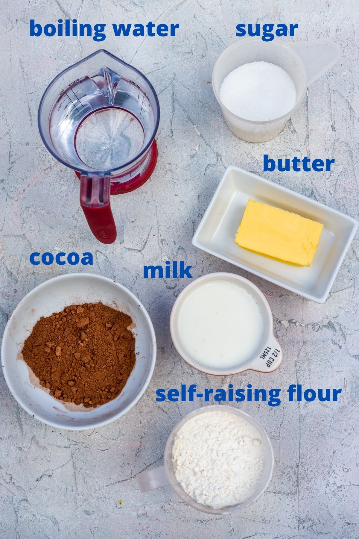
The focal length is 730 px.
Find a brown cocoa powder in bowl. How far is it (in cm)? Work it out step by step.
Location: (82, 353)
Opposite edges: (23, 357), (134, 349)
Size in the image = sqrt((134 - 23)^2 + (357 - 349)^2) = 111 px
True size: about 8.9 cm
Depth = focal length * true size / size in the image = 730 * 8.9 / 111 = 58.5 cm
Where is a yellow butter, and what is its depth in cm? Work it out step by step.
Location: (278, 234)
Opposite edges: (241, 222), (317, 247)
Size in the image = sqrt((317 - 241)^2 + (247 - 222)^2) = 80 px
True size: about 6.4 cm
Depth = focal length * true size / size in the image = 730 * 6.4 / 80 = 58.4 cm
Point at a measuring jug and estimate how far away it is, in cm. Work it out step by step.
Location: (102, 132)
Opposite edges: (96, 53), (110, 242)
Size in the image = sqrt((110 - 96)^2 + (242 - 53)^2) = 190 px
True size: about 15.5 cm
Depth = focal length * true size / size in the image = 730 * 15.5 / 190 = 59.6 cm
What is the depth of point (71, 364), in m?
0.585
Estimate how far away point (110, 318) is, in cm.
59.3
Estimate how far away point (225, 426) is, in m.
0.571
